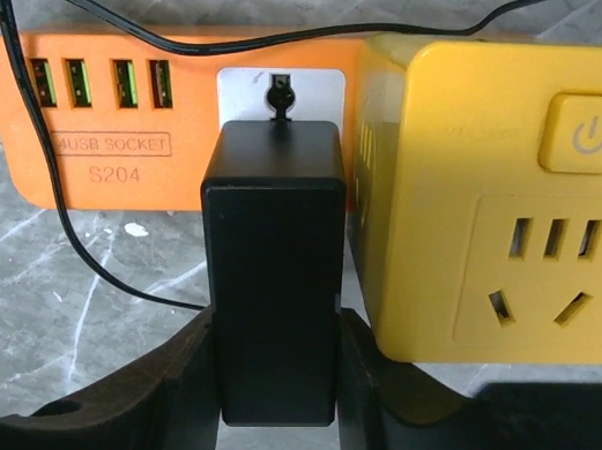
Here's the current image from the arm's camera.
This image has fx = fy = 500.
The distance separating the orange power strip at (140, 173) from the fingertips is 58 mm.
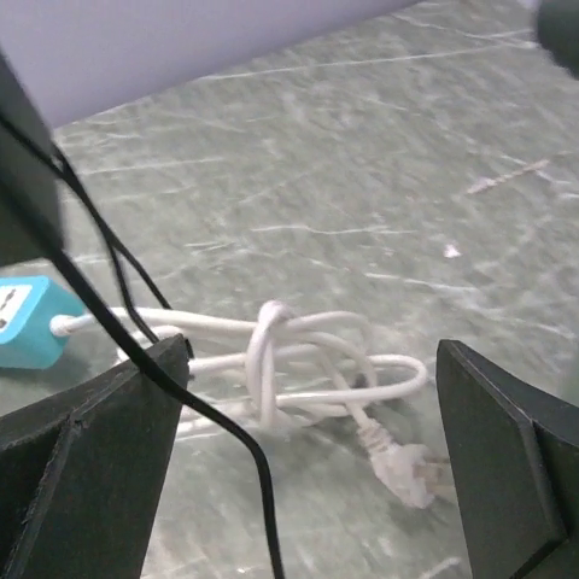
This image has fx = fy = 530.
The distance separating the white plug at (407, 466) from the fingertips is 176 mm.
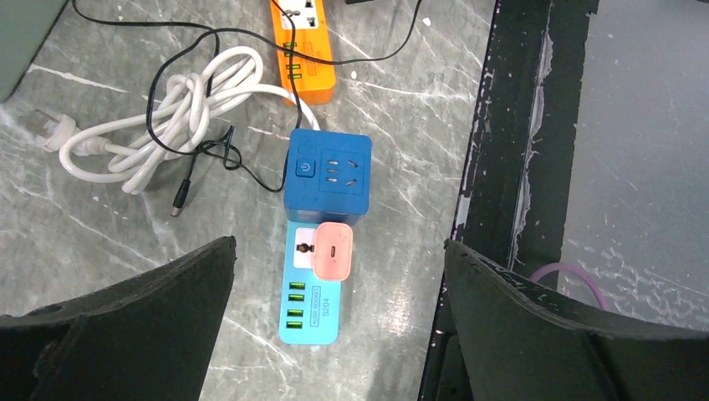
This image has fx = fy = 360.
The distance separating the blue socket cube at (327, 177) from the fingertips is 111 mm.
